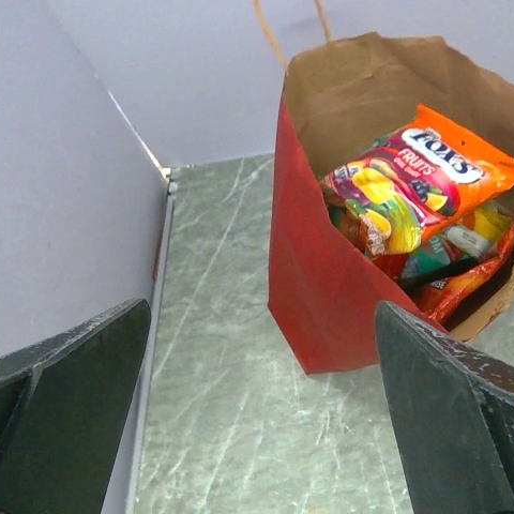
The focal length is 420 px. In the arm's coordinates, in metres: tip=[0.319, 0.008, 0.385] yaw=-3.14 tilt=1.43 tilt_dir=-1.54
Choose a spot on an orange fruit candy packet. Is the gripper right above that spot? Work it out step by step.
Orange fruit candy packet: at (418, 176)
Going straight down, the gripper lands at: (348, 452)
Gap right in the image ≈ 0.090 m
Gap up in the image ≈ 0.201 m
Image right, in the arm's axes = (cos(yaw), sin(yaw)) = (cos(-3.14), sin(-3.14)) = (-1.000, -0.002)
Image up, in the arm's axes = (-sin(yaw), cos(yaw)) = (0.002, -1.000)
Move = gap right × image right + gap up × image up = 0.090 × (-1.000, -0.002) + 0.201 × (0.002, -1.000) = (-0.090, -0.201) m
Goal = tip + move = (0.319, 0.008) + (-0.090, -0.201) = (0.229, -0.193) m
Length of the move = √((-0.090)² + (-0.201)²) = 0.220 m
Lined up (within 0.02 m)? 0.220 ≥ 0.02, so no
